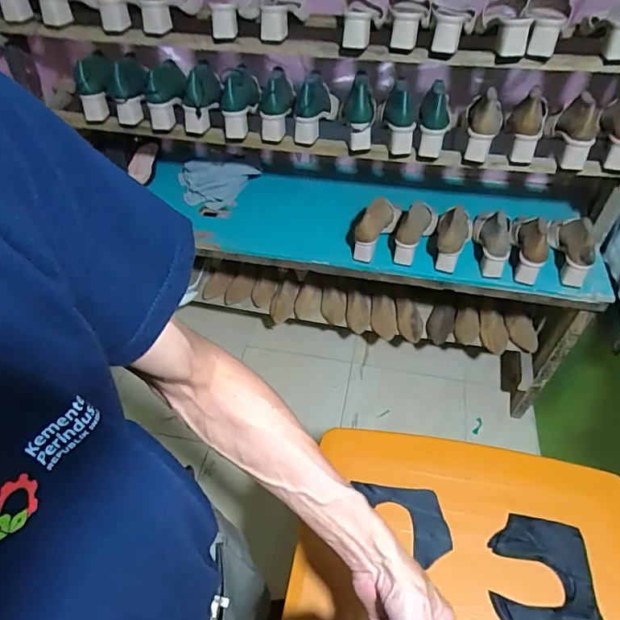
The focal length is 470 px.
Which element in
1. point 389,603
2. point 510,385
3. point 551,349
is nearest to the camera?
point 389,603

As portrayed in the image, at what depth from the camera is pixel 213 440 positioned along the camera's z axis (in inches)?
16.72

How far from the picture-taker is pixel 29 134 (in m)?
0.220

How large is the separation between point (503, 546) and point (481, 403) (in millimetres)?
1056

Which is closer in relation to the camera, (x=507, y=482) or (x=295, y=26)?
(x=507, y=482)

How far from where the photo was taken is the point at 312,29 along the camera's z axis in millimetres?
1105

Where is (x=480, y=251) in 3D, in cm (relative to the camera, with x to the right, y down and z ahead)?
(43.3, -14.8, 119.4)

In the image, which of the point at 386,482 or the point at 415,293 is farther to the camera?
the point at 415,293

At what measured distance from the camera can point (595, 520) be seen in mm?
659

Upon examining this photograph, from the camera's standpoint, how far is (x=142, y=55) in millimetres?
1150

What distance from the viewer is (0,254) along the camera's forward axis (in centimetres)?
19.9

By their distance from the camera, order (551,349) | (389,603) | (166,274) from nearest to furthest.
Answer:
(166,274)
(389,603)
(551,349)

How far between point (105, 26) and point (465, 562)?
1.213m

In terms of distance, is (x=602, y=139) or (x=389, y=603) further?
(x=602, y=139)

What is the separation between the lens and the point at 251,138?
114.1 cm

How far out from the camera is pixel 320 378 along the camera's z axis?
1733 mm

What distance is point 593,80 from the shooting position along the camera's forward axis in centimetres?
109.8

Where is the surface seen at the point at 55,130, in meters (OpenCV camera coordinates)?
(-0.128, -0.090, 0.236)

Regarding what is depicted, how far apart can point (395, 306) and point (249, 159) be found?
0.671 m

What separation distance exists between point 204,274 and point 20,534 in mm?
1525

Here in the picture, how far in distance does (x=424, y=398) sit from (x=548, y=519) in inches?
39.99

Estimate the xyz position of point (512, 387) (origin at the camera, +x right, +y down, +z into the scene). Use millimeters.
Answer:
(696, 267, 1614)

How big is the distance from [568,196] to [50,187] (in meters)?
1.513
